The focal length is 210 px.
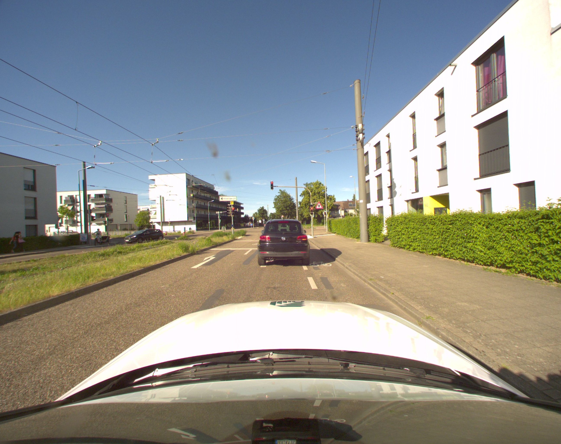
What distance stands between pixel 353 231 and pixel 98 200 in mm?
73295

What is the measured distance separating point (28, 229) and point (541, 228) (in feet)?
118

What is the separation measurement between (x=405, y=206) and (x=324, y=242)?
6582mm

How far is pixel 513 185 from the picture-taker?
317 inches

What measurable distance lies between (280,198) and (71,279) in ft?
214

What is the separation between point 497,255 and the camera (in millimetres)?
5297

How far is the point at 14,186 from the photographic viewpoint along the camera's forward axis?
20447mm

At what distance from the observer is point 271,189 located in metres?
21.6

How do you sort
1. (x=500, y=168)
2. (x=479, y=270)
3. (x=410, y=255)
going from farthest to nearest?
1. (x=500, y=168)
2. (x=410, y=255)
3. (x=479, y=270)

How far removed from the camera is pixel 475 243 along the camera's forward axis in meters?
5.90

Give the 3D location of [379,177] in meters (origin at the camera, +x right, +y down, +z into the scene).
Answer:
(8.75, -3.97, 19.41)

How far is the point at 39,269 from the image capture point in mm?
8303

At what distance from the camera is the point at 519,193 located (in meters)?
7.97

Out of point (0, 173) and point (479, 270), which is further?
point (0, 173)

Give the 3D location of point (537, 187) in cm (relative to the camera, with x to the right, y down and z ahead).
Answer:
(873, -112, 723)

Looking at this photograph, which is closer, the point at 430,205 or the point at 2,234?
the point at 430,205

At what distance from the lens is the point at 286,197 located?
69377 mm

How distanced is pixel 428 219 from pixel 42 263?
55.8ft

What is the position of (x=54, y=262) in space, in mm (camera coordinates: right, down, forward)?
(-11213, 2019, 10246)

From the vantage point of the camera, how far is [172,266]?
25.0 ft

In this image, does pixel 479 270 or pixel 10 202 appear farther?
pixel 10 202

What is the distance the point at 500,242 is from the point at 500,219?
559mm

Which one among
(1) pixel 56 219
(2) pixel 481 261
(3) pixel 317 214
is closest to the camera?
(2) pixel 481 261
